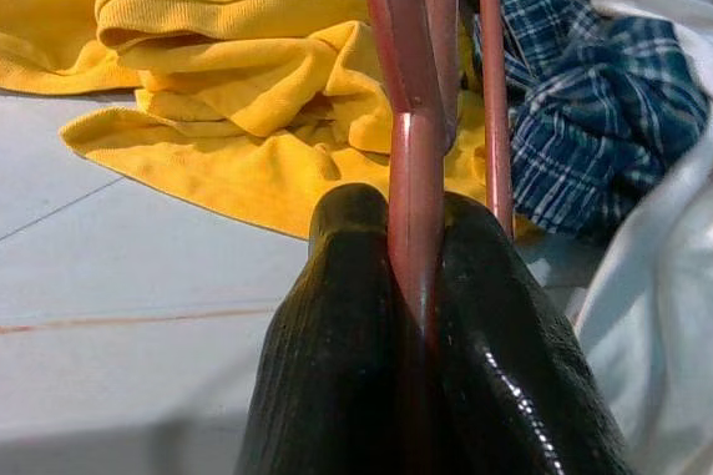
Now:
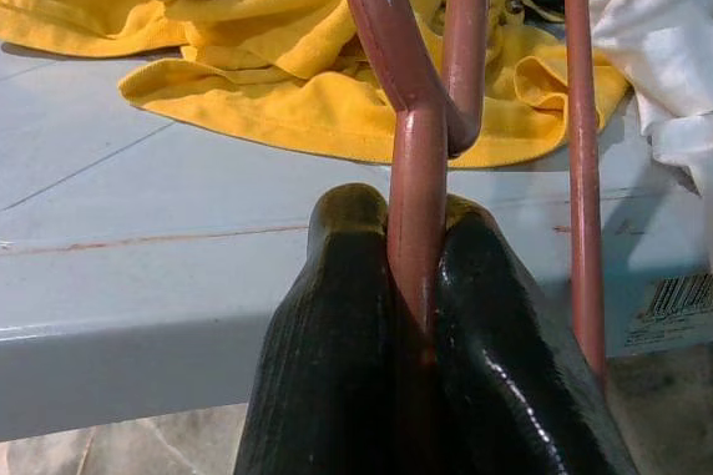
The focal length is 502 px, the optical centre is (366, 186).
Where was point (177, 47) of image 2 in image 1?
[131, 90]
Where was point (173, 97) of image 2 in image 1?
[119, 147]
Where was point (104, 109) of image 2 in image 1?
[45, 157]
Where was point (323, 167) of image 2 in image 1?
[274, 239]
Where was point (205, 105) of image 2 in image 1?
[151, 158]
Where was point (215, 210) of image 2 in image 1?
[156, 287]
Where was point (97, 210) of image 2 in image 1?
[26, 283]
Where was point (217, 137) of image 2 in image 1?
[165, 198]
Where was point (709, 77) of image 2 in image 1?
hidden
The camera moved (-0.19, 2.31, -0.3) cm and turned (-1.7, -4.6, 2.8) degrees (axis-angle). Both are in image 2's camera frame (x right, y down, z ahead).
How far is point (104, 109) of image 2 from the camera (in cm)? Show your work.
Same point in image 1: (45, 157)
Lens distortion: small
Corrected for the turn = (45, 157) rotated by (1.7, 4.6, -2.8) degrees = (97, 158)
Disparity in y = 158 − 109 = 49 px
Pixels from centre = 158 − 186 = -28 px
Depth = (focal length × move down − pixels from centre × move ahead) / disparity = (502 × 2.31 − (-28) × (-0.3)) / 49 = (1159.62 − 8.4) / 49 = 1151.22 / 49 = 23.5 cm
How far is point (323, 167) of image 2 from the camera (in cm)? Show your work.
Same point in image 1: (274, 239)
Lens distortion: small
Corrected for the turn = (274, 239) rotated by (1.7, 4.6, -2.8) degrees = (318, 227)
Disparity in y = 227 − 167 = 60 px
Pixels from centre = 227 − 186 = 41 px
Depth = (focal length × move down − pixels from centre × move ahead) / disparity = (502 × 2.31 − 41 × (-0.3)) / 60 = (1159.62 − (-12.3)) / 60 = 1171.92 / 60 = 19.5 cm
